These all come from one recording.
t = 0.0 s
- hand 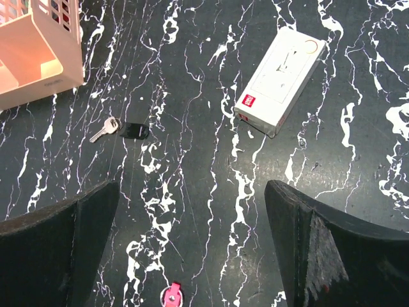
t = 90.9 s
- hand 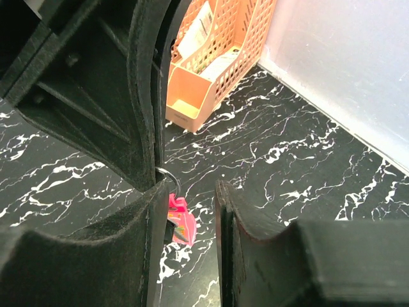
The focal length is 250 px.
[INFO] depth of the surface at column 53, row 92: 10.6 centimeters.
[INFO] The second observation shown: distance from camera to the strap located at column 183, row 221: 18.1 centimeters.
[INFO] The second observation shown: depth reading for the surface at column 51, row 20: 8.1 centimeters.
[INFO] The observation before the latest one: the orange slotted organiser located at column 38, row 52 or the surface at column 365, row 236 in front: The surface at column 365, row 236.
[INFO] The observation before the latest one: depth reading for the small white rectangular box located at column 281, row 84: 27.9 centimeters.
